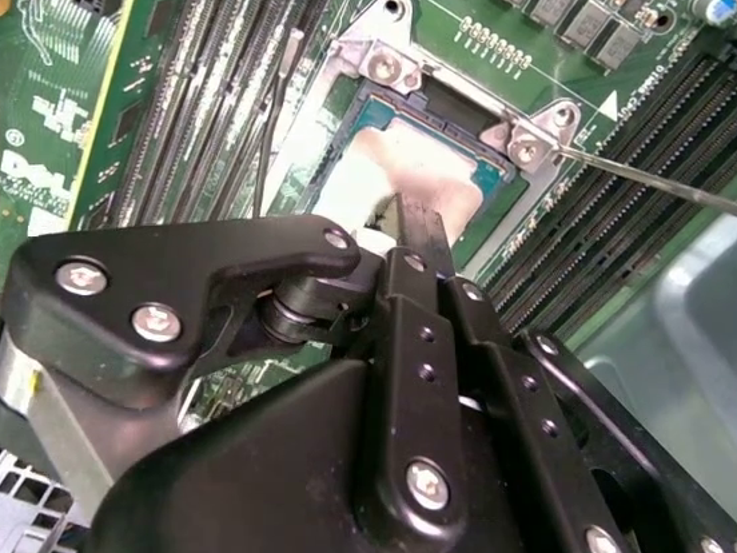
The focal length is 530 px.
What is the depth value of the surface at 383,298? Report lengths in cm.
10.6

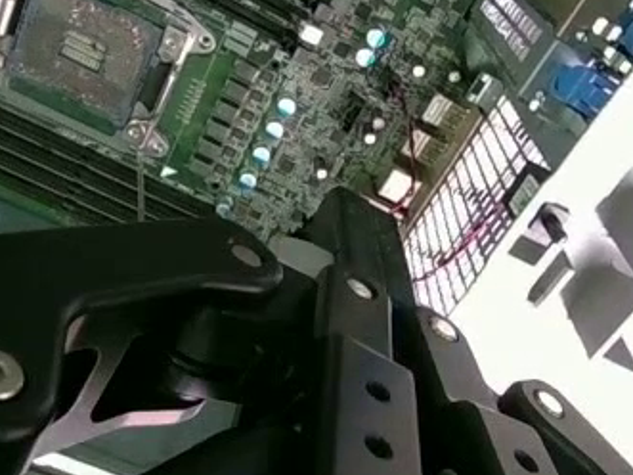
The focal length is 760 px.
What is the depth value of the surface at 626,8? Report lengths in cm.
22.4

